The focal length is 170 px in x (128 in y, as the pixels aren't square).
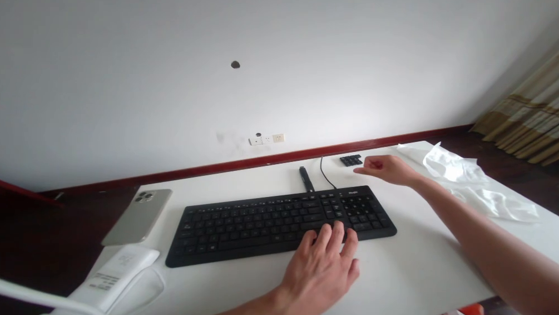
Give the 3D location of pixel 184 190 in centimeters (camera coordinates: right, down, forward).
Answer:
(-24.4, 11.4, 47.0)

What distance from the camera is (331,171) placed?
45.9 cm

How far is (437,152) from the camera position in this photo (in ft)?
1.49

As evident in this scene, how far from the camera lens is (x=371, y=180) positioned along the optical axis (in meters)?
0.42

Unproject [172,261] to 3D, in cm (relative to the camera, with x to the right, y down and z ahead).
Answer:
(-18.7, 24.3, 31.0)

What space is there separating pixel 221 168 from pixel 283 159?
489mm

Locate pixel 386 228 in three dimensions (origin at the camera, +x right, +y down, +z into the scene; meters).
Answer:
(0.208, 0.182, 0.301)

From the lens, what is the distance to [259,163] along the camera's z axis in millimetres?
1409

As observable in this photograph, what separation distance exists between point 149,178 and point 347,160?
1.55 metres

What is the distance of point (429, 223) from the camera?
305 mm

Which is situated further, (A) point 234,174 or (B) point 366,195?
(A) point 234,174

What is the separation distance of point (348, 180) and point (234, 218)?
29.4 centimetres

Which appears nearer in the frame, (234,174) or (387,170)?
(387,170)

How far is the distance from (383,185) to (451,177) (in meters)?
0.19

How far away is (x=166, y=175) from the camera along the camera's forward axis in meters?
1.40

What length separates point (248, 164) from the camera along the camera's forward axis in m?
1.42

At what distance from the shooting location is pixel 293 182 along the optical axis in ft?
1.46

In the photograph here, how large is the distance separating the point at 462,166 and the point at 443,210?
28.9 cm

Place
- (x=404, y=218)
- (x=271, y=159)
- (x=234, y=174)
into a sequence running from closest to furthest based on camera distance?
(x=404, y=218) < (x=234, y=174) < (x=271, y=159)

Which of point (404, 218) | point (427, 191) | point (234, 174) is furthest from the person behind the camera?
point (234, 174)

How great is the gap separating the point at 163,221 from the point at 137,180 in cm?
139.8

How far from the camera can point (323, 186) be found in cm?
41.4

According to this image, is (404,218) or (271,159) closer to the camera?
(404,218)
